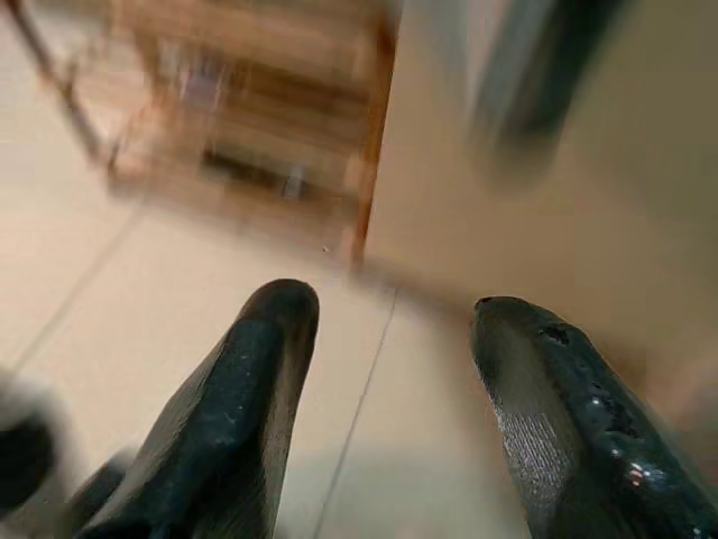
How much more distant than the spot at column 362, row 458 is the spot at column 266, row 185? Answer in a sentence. The range offset of the spot at column 266, row 185 beyond the spot at column 362, row 458 is 0.177 m.
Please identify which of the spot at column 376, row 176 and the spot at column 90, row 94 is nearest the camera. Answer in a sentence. Measured from the camera, the closer of the spot at column 376, row 176 and the spot at column 90, row 94 is the spot at column 376, row 176.
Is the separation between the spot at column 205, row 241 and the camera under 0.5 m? No
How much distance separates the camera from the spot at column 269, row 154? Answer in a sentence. Along the camera's viewing axis, the spot at column 269, row 154 is 0.853 m out.
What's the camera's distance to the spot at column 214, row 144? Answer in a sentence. The camera sees the spot at column 214, row 144 at a depth of 0.877 m.
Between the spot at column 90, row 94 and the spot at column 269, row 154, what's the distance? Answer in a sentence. The Euclidean distance from the spot at column 90, row 94 to the spot at column 269, row 154 measures 0.398 m.
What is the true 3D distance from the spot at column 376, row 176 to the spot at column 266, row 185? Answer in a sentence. distance from the spot at column 376, row 176 to the spot at column 266, row 185 is roughly 0.276 m
